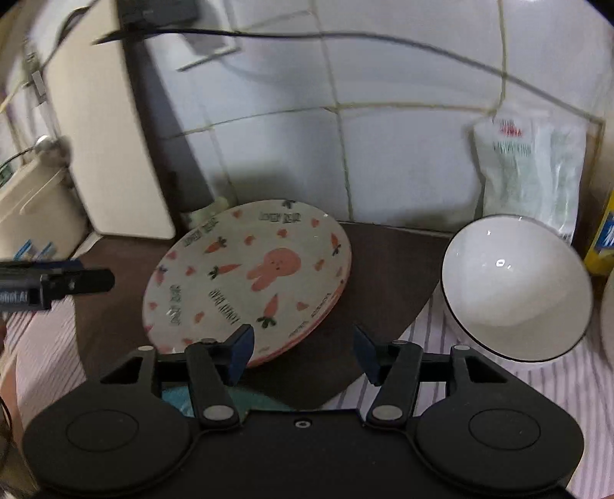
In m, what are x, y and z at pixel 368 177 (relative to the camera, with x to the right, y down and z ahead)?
(0.065, -0.087, 0.264)

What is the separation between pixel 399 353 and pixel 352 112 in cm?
21.1

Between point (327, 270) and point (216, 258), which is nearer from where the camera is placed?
point (327, 270)

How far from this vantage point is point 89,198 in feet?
1.248

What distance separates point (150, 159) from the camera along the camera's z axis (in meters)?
0.276

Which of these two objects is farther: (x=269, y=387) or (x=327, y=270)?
(x=327, y=270)

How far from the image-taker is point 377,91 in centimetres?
19.8

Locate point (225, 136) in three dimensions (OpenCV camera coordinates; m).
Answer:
(-0.085, -0.144, 0.285)

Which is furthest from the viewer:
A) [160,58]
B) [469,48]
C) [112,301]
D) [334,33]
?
[112,301]

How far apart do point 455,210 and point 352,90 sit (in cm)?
14.9

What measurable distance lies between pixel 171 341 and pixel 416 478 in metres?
0.215

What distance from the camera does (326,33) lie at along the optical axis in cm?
17.2

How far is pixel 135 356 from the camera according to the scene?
79mm

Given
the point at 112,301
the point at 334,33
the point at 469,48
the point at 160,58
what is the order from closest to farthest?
the point at 469,48
the point at 334,33
the point at 160,58
the point at 112,301

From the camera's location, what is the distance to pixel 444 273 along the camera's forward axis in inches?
6.49

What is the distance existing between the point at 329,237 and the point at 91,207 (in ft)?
1.390

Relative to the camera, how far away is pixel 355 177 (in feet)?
0.886

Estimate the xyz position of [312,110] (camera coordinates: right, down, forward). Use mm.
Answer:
(10, -141, 232)

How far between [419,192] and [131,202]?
1.177 ft

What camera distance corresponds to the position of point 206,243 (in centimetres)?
30.9

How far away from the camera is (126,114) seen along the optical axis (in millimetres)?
244

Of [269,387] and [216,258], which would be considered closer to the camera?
[269,387]

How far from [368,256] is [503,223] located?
0.128 m
